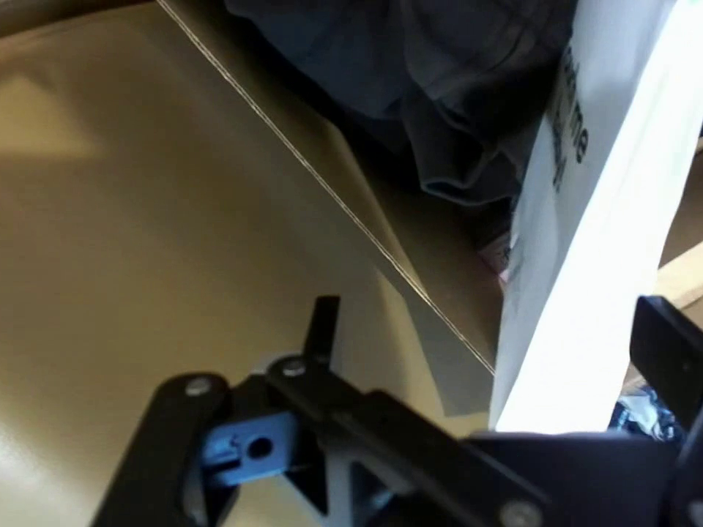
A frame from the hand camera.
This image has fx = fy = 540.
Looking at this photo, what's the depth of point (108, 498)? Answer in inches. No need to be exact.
3in.
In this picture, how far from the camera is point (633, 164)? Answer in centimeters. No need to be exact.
17cm.
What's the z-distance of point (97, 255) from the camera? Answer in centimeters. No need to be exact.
23cm.
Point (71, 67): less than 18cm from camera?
No.
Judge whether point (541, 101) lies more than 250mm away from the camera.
Yes.
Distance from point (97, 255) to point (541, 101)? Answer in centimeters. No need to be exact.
26cm.
